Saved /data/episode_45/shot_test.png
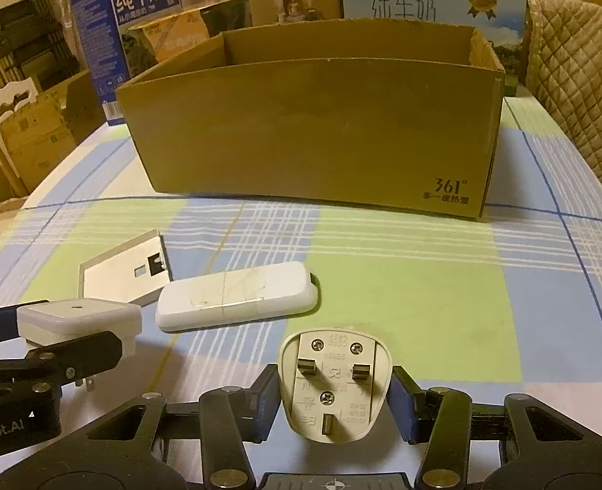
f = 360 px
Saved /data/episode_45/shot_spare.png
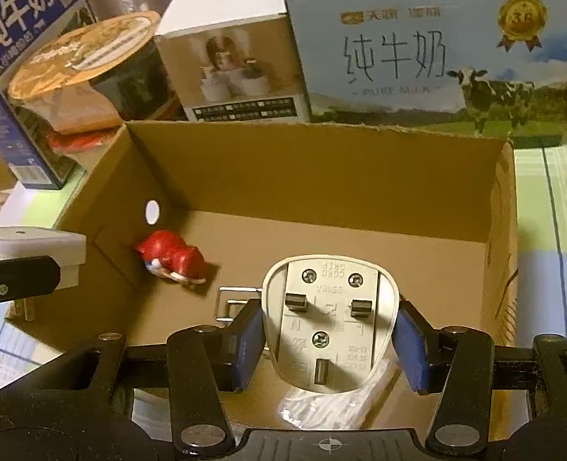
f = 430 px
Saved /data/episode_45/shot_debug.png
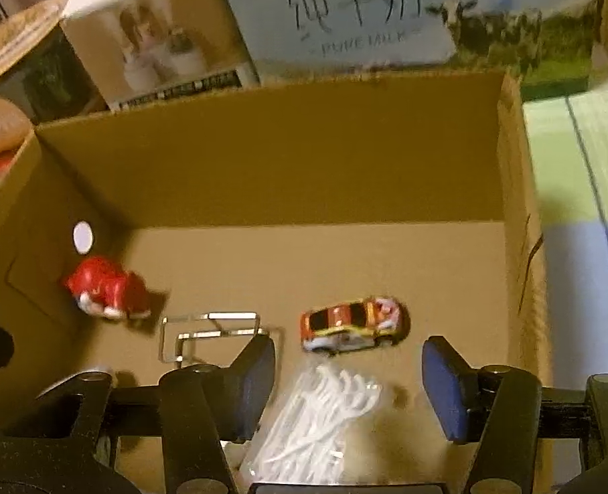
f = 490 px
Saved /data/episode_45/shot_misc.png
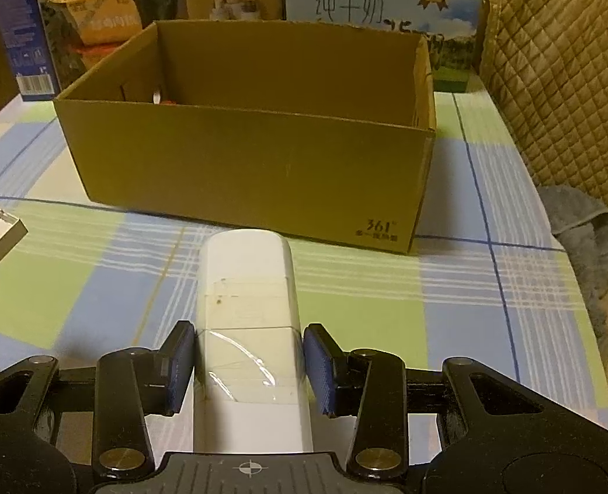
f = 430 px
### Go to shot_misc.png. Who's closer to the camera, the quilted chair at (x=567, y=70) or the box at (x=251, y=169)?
The box, by the look of it.

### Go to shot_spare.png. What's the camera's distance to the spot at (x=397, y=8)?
Around 313 millimetres.

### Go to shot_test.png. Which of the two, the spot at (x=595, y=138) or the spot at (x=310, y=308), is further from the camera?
That's the spot at (x=595, y=138).

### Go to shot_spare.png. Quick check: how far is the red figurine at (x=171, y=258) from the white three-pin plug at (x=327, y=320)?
roughly 279 millimetres

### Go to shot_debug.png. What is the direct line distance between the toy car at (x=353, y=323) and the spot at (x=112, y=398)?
Just about 221 millimetres.

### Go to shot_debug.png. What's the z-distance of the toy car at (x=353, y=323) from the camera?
The depth is 297 millimetres.

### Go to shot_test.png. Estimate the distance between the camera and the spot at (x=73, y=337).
It's 142 millimetres away.

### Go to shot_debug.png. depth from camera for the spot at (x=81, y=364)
The spot at (x=81, y=364) sits about 362 millimetres away.

